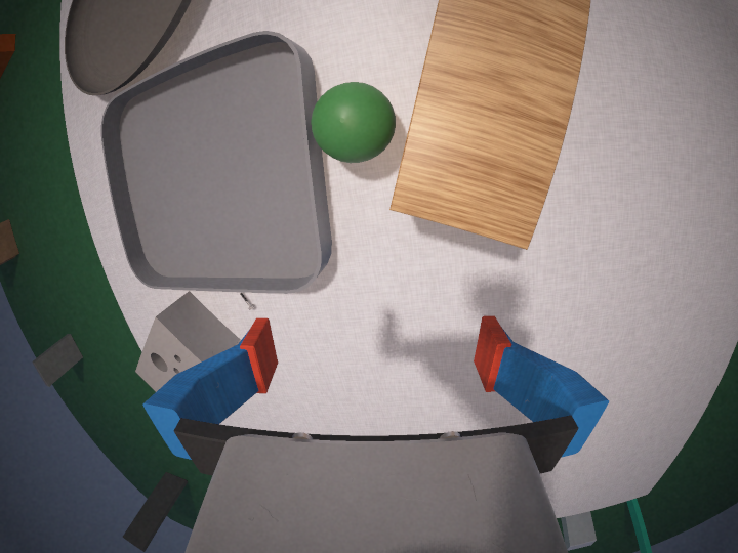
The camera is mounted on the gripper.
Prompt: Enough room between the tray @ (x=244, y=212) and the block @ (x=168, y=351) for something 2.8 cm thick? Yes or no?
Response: No

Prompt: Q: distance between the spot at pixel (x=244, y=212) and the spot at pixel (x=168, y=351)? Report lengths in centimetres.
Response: 17.4

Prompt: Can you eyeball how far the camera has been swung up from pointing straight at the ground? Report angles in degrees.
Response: 27

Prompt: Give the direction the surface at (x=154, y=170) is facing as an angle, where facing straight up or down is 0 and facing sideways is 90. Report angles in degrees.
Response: 0

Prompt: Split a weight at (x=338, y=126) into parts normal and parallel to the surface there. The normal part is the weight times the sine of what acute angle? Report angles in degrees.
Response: 81

